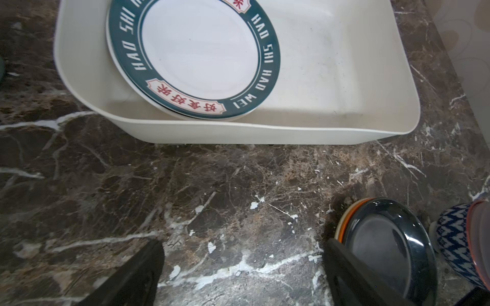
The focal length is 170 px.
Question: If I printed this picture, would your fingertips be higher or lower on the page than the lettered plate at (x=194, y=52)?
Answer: lower

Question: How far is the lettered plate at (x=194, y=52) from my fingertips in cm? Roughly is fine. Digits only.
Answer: 19

